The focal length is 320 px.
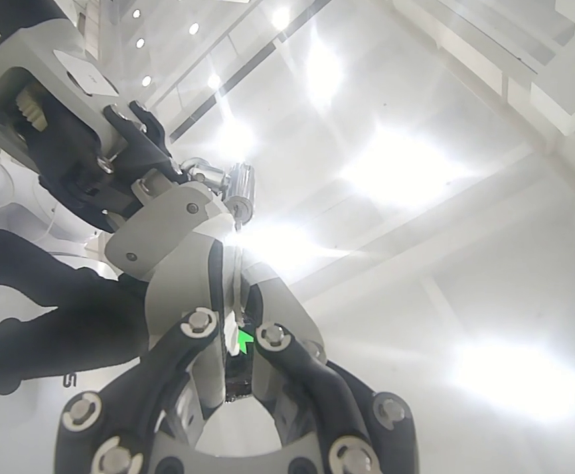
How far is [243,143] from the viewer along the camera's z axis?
5.55 metres

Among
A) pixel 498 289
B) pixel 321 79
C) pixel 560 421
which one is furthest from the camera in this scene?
pixel 321 79

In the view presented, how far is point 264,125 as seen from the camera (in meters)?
5.43

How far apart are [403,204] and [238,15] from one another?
4335 millimetres

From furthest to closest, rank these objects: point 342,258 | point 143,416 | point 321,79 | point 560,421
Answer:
1. point 321,79
2. point 342,258
3. point 560,421
4. point 143,416

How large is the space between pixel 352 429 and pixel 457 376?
4090 millimetres

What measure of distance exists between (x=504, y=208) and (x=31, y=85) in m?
4.61

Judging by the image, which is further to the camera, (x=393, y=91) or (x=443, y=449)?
(x=393, y=91)

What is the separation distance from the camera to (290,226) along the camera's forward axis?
5081mm

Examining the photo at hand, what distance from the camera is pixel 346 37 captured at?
508.8cm

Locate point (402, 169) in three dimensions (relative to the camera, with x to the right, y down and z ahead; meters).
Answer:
(1.533, -0.900, 4.543)

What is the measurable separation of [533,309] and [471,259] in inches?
29.86

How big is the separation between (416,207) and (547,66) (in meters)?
1.93

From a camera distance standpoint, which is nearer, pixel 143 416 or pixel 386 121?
pixel 143 416

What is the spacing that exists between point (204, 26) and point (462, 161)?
15.696 ft

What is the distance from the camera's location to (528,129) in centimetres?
406.0

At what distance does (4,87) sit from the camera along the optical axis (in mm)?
101

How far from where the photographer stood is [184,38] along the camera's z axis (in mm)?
5624

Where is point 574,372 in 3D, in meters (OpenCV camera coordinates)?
(2.667, 1.250, 3.070)

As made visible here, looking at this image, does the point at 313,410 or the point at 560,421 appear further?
the point at 560,421

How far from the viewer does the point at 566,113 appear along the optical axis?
3.46 m

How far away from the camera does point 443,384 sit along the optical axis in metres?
3.48

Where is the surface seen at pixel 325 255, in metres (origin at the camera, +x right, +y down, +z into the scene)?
(0.541, 0.270, 4.783)
